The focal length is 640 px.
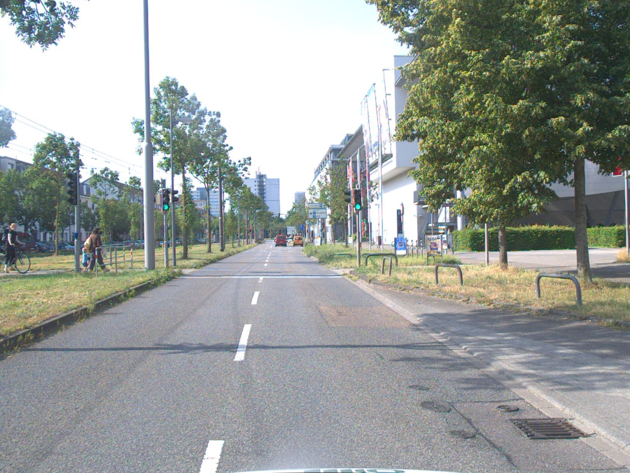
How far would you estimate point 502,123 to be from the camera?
42.0 feet

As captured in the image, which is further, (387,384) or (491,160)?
(491,160)

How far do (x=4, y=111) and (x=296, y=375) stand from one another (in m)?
33.8

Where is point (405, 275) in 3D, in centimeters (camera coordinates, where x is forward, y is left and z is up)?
(1874, -267, -110)

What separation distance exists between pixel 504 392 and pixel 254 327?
5.02 metres

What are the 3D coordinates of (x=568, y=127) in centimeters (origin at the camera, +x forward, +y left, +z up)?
(1296, -519, 212)

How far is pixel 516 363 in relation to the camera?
24.4 ft

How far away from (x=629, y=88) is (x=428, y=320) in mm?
6641

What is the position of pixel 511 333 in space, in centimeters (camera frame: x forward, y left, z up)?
(948, -293, -137)

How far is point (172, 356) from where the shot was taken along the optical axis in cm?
809

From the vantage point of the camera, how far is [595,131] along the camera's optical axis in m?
13.3

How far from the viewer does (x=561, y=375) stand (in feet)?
22.3

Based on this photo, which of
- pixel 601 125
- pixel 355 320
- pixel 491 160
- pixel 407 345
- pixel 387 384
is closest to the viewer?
pixel 387 384

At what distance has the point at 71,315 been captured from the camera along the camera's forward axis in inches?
426

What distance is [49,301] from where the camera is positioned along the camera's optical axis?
12.9m

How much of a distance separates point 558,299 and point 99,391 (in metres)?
8.78

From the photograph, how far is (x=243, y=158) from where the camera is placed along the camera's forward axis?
160 ft

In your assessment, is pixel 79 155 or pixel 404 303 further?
pixel 79 155

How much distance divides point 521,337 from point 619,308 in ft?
8.92

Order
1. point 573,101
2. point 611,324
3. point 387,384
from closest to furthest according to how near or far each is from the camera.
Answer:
point 387,384 → point 611,324 → point 573,101

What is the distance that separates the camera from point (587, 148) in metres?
12.8

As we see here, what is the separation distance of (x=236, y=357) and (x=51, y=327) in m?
3.62

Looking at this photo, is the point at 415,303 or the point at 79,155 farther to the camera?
the point at 79,155
